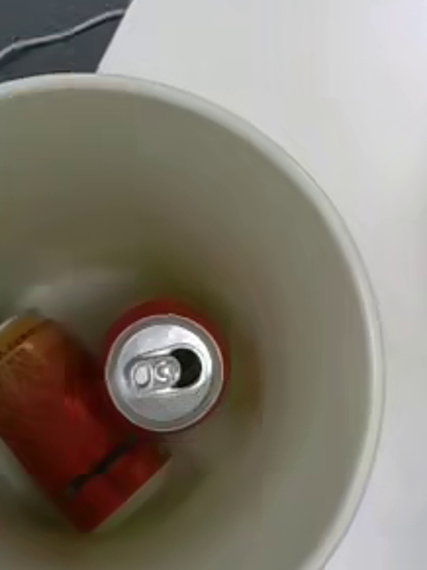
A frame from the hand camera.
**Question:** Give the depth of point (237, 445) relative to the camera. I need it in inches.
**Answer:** 16.5 in.

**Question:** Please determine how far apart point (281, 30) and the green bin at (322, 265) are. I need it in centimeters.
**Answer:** 32.2 cm.

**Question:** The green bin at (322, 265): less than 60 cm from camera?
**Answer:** Yes.

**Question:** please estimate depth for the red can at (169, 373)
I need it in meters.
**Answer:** 0.352 m.

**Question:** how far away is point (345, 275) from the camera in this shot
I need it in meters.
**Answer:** 0.283 m.

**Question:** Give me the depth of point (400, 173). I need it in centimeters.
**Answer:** 55.1 cm.

